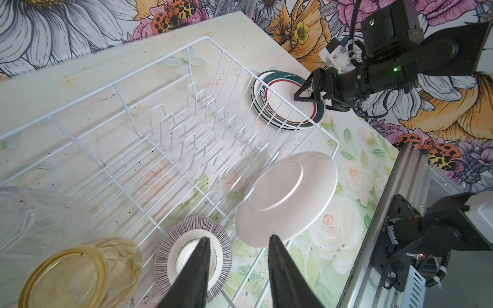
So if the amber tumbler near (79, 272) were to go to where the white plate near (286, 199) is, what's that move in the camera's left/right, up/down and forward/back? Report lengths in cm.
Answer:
21 cm right / 5 cm up / 7 cm forward
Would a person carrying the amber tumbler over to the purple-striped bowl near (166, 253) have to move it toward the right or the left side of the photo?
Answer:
right
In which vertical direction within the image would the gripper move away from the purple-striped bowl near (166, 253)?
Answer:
up
